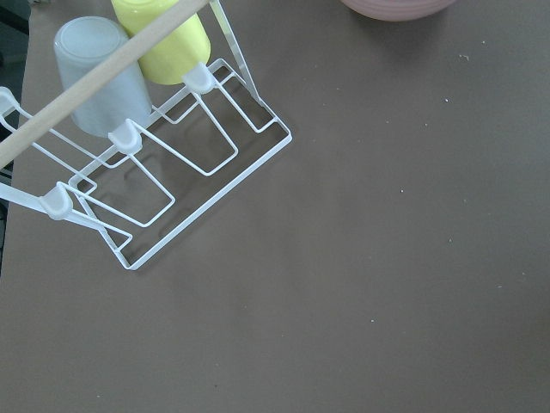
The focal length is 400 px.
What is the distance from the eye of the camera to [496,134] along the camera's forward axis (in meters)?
0.41

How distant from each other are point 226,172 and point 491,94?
0.29 meters

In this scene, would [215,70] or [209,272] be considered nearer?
[209,272]

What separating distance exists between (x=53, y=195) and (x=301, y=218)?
228 millimetres

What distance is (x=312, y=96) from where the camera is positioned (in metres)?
0.45

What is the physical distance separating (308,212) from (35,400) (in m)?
0.34

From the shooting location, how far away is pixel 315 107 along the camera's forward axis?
0.44m

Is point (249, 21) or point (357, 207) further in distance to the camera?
point (249, 21)

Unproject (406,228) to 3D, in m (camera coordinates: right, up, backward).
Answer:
(0.131, -0.019, -0.398)

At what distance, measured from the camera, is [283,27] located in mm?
472

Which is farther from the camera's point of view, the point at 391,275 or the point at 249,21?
the point at 249,21

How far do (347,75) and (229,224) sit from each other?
0.690 ft

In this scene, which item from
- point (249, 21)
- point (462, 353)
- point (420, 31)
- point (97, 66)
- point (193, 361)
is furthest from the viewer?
point (249, 21)

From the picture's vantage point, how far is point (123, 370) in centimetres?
40.8

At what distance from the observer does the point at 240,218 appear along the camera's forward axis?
42.6 centimetres

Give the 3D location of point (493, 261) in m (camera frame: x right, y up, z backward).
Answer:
(0.207, -0.050, -0.379)

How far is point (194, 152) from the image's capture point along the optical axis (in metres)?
0.45

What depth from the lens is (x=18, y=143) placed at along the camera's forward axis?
28.5 cm

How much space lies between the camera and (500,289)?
0.37 m

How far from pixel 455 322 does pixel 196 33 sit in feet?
1.17

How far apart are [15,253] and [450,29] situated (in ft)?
1.81

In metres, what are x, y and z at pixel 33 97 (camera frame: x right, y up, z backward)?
(-0.304, 0.140, -0.502)

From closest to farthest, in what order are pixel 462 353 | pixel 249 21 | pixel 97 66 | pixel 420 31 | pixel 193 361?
pixel 97 66 < pixel 462 353 < pixel 193 361 < pixel 420 31 < pixel 249 21
